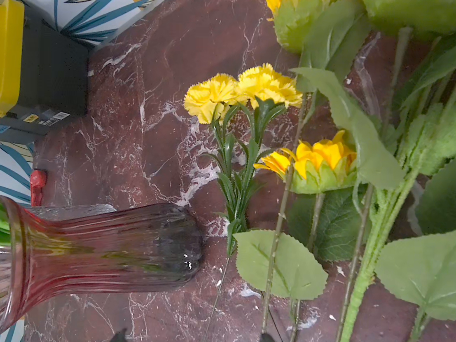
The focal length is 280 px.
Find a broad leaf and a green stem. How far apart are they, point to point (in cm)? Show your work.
Broad leaf: at (378, 167), depth: about 18.6 cm
Green stem: at (422, 319), depth: about 21.6 cm
Offset in the image plane: about 12.1 cm
Depth offset = 21.6 - 18.6 = 3.0 cm
Total distance = sqrt(offset in the image plane^2 + depth offset^2) = sqrt(12.1^2 + 3.0^2) = 12.5 cm
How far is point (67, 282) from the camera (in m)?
0.227
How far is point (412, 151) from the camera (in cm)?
20.6
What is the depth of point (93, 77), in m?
0.572
